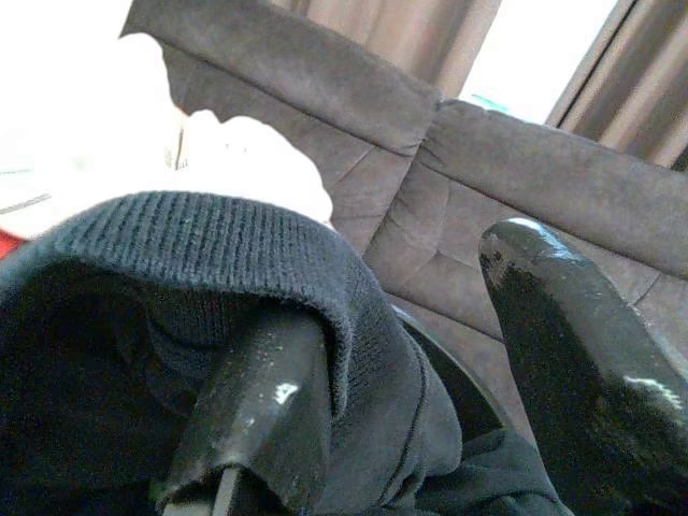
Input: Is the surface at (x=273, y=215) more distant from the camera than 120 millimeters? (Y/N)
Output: N
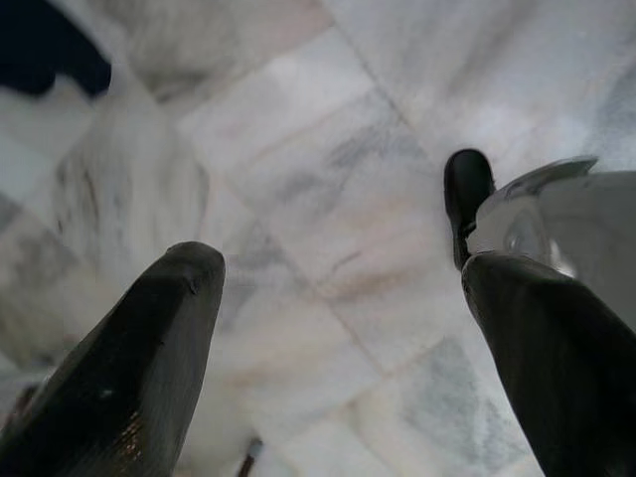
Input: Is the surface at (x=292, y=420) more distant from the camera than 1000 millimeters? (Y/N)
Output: N
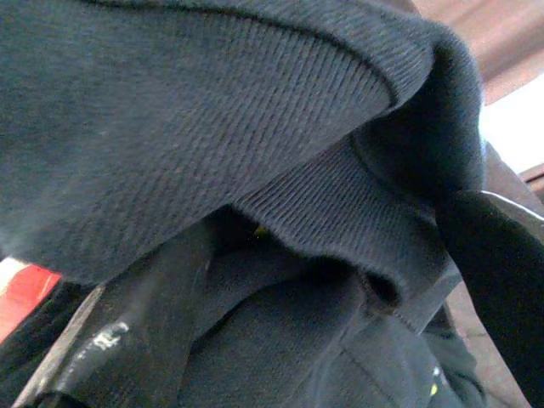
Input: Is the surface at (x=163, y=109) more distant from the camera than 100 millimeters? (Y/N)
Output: N
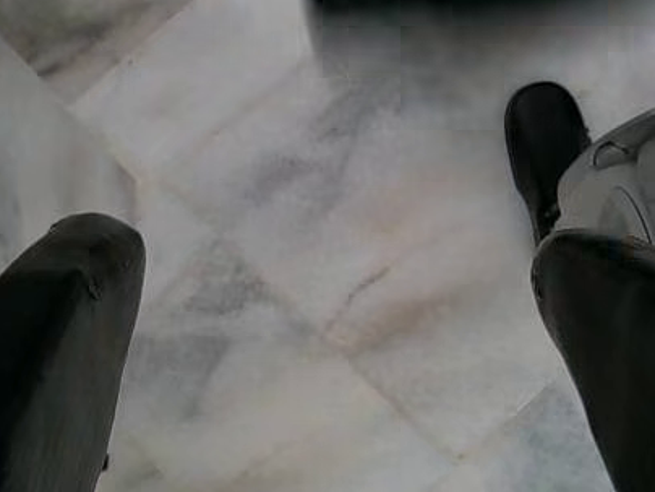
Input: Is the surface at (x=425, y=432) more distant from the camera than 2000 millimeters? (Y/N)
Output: N
